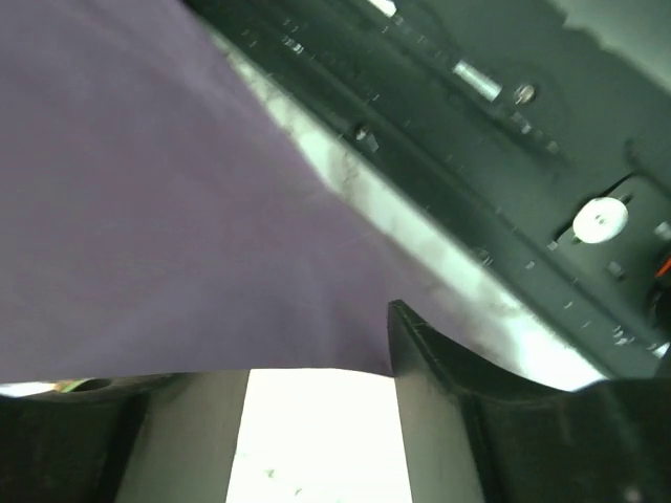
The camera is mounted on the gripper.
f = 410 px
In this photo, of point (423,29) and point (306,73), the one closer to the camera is point (423,29).
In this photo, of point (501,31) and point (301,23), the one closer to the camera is point (501,31).
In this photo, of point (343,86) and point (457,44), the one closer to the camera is point (457,44).
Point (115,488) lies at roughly 62 mm from the camera.
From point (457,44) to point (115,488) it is 307 mm.
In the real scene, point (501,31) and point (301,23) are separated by 150 mm, point to point.
